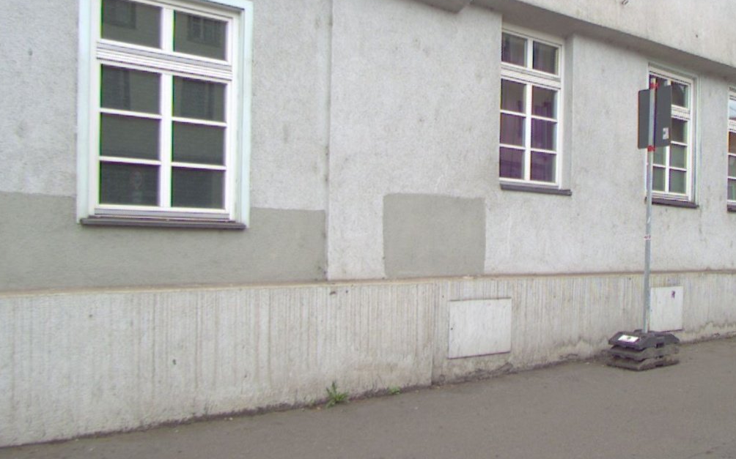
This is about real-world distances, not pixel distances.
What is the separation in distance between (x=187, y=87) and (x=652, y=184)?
605 cm

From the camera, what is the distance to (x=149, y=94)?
557cm

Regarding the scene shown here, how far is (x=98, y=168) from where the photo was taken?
535cm

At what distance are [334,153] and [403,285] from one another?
50.4 inches

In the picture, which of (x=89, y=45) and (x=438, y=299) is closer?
(x=89, y=45)

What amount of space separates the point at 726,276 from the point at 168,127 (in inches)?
305

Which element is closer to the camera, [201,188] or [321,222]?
[201,188]

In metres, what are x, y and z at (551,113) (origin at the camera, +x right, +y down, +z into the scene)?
(2.06, -1.26, 8.01)

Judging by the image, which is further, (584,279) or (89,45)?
(584,279)

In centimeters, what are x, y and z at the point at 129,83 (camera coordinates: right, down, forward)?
(-171, -102, 550)

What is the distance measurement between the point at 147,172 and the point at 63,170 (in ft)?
1.96

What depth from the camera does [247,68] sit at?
591 cm

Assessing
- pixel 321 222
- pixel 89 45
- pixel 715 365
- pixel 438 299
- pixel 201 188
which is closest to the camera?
pixel 89 45

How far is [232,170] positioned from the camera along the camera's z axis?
19.4 feet

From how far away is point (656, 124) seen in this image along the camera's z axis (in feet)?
30.3

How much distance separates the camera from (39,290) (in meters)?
4.97

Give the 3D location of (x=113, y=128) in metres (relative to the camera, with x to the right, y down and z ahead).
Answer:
(-1.81, -0.70, 5.45)

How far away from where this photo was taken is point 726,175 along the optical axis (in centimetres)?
1000

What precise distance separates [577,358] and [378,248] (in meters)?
2.78

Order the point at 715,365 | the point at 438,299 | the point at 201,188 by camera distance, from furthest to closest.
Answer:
the point at 715,365 > the point at 438,299 > the point at 201,188

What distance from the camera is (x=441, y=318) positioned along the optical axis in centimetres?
680

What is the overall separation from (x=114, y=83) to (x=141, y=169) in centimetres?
61

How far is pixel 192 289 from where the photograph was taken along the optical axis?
18.0ft
